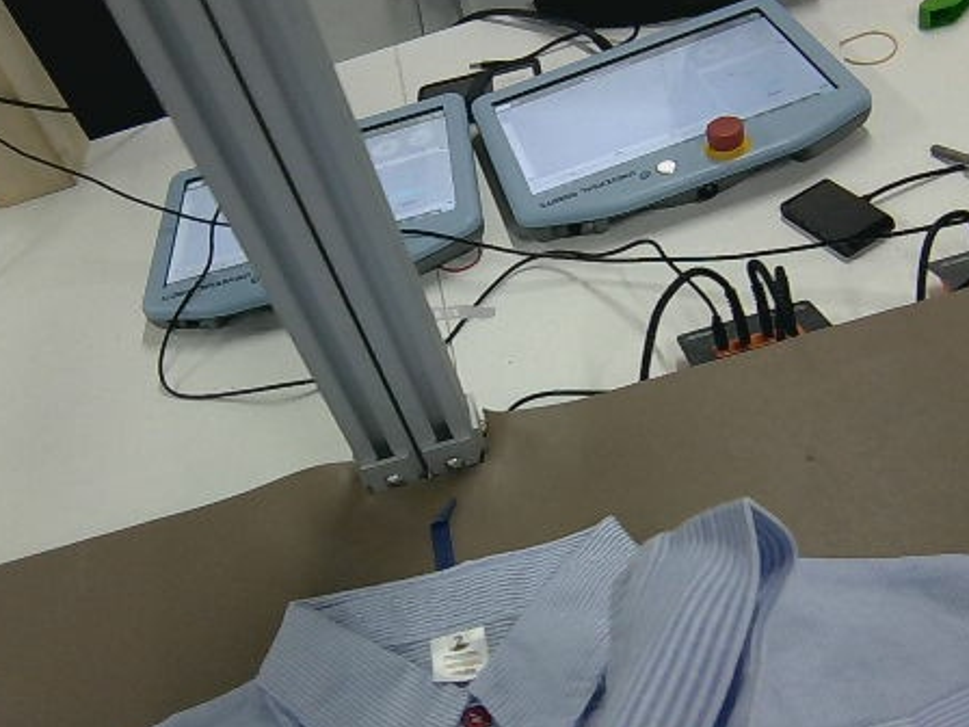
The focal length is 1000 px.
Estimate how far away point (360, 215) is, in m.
0.409
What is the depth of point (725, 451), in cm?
49.8
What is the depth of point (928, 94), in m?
0.823
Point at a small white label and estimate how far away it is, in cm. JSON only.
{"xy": [459, 654], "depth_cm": 45.4}
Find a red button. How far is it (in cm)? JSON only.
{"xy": [474, 719], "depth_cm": 43.0}
